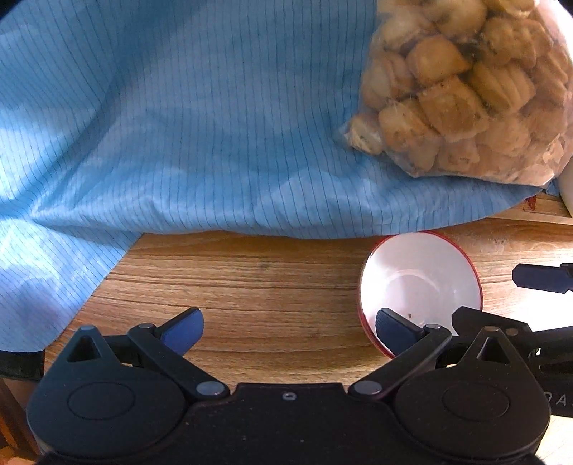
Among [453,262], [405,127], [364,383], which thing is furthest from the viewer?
[453,262]

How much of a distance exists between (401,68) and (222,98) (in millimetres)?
104

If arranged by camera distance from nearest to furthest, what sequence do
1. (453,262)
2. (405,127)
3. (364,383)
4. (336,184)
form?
1. (364,383)
2. (405,127)
3. (336,184)
4. (453,262)

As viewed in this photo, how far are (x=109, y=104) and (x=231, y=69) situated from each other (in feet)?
0.275

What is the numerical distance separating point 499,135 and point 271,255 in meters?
0.162

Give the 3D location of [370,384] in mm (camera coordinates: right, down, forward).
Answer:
(21, 34, 61)

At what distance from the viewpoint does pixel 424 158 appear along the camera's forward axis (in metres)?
0.119

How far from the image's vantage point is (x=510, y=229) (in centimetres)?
19.3

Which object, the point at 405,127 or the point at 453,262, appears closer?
the point at 405,127

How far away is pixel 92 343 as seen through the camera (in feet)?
0.235

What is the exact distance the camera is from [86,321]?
17.5cm

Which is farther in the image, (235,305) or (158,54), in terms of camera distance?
(235,305)

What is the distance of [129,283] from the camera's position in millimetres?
188

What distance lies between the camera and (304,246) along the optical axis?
0.637 feet

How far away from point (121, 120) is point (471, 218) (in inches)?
9.06

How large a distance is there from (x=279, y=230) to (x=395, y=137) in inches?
3.05

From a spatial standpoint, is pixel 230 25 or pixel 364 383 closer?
pixel 364 383

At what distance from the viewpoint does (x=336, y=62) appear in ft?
0.421

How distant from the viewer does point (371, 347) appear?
0.165m

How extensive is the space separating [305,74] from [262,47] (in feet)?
0.102

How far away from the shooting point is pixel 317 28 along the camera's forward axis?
11.5cm

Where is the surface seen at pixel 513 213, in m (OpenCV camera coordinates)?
(0.149, -0.025, 0.133)

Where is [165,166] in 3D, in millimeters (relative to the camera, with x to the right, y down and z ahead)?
(-74, -50, 143)
